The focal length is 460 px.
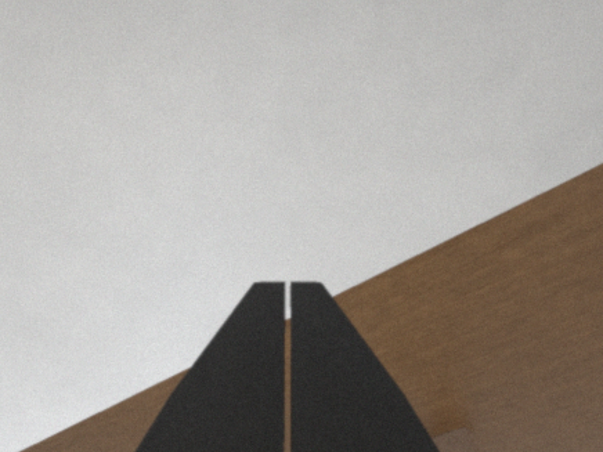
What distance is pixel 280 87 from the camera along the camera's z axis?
0.535ft

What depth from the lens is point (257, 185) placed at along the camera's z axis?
19.5 centimetres

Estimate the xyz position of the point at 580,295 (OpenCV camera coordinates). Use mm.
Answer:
(901, 221, 1523)

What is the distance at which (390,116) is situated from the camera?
0.574ft

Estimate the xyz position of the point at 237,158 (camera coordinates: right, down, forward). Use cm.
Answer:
(-2.6, -2.7, 18.4)

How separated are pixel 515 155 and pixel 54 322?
0.809 feet

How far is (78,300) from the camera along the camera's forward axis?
0.241 m

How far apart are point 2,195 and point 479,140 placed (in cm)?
19.8

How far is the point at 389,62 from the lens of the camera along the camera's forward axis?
0.159 metres

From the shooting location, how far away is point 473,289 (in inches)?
57.58

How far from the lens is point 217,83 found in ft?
0.526

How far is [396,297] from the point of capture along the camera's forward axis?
4.808 feet

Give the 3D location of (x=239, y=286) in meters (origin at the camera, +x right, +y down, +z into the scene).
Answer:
(-0.032, 0.031, 0.242)

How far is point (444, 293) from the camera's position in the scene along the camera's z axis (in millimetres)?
1467
